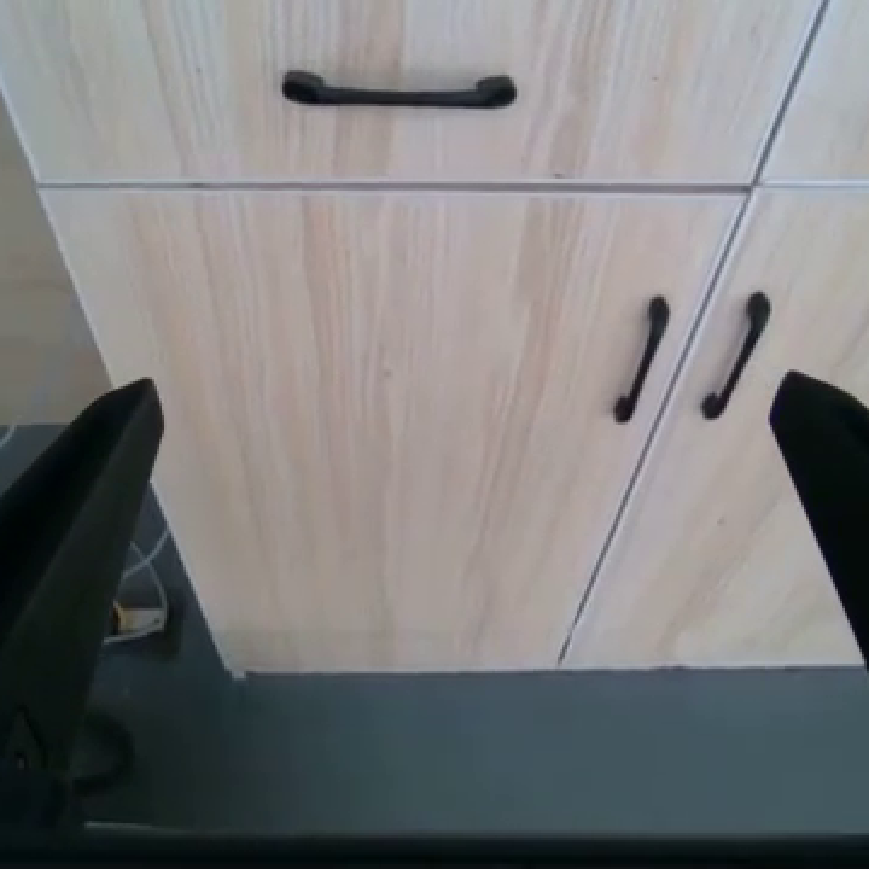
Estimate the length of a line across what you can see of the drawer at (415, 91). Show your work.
Actual span ~ 45.8 cm
Endpoints: (6, 91), (780, 91)
Span in pixels = 780 - 6 = 774 px
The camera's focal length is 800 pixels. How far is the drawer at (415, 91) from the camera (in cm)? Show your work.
Depth = focal length * actual span / span in pixels = 800 * 45.8 / 774 = 47.3 cm
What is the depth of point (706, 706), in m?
1.069
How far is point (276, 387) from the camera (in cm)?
67.7
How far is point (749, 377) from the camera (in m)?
0.659
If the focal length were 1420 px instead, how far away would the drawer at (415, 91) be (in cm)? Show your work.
Depth = focal length * actual span / span in pixels = 1420 * 45.8 / 774 = 84.0 cm
